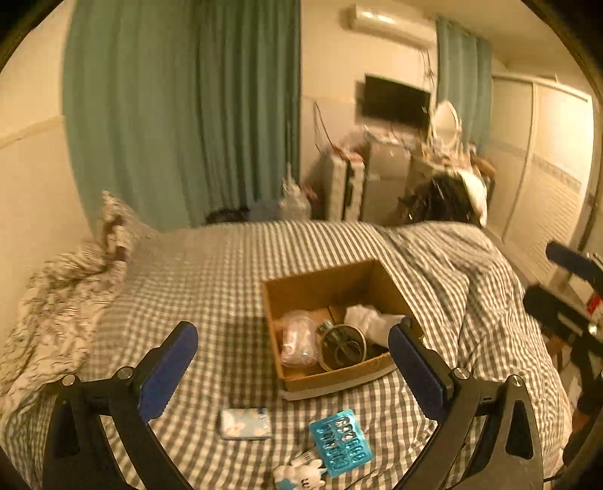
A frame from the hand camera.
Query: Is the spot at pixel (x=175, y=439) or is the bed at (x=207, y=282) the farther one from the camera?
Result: the bed at (x=207, y=282)
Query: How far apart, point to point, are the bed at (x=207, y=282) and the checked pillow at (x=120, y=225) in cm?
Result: 27.8 centimetres
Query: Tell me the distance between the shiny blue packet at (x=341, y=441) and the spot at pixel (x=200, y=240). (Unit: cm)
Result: 62.4 centimetres
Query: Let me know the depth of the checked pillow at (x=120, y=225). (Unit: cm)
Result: 46.4 centimetres
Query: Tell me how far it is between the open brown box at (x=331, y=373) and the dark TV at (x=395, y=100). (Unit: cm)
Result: 232.8 centimetres
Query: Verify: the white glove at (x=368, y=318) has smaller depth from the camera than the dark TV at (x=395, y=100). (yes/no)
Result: yes
